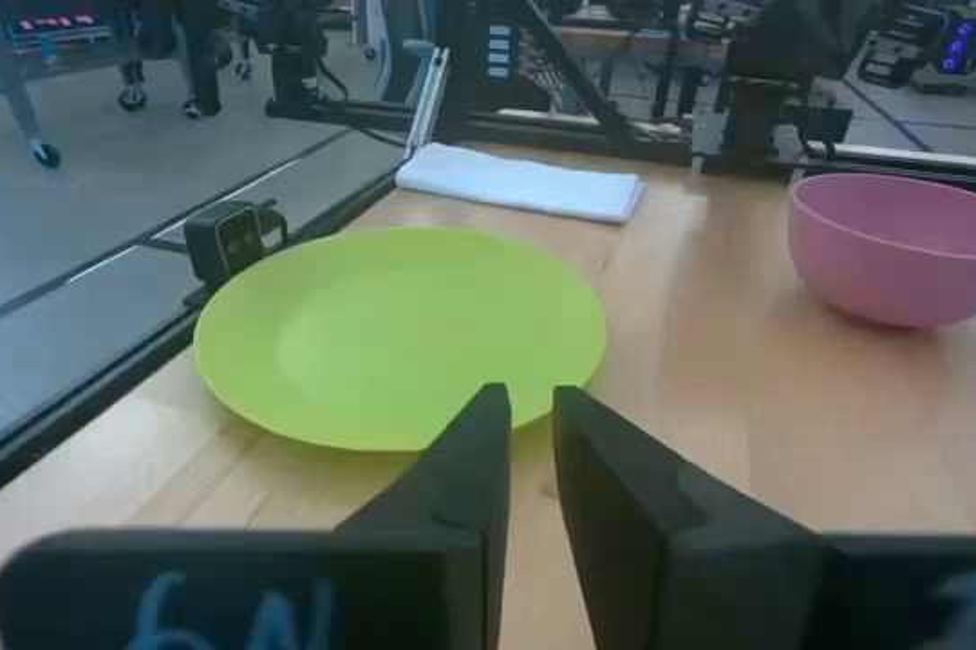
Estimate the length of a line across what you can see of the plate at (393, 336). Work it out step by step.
True size ≈ 24.3 cm
Opposite edges: (194, 339), (604, 339)
Size in the image = 604 − 194 = 410 px
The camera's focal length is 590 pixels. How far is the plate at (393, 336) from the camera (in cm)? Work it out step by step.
Distance = focal length × true size / size in the image = 590 × 24.3 / 410 = 35.0 cm
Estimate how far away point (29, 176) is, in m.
2.764
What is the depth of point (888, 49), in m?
0.473
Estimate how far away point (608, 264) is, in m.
0.470
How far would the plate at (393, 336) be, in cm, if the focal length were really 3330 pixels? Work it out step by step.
Distance = focal length × true size / size in the image = 3330 × 24.3 / 410 = 197.4 cm
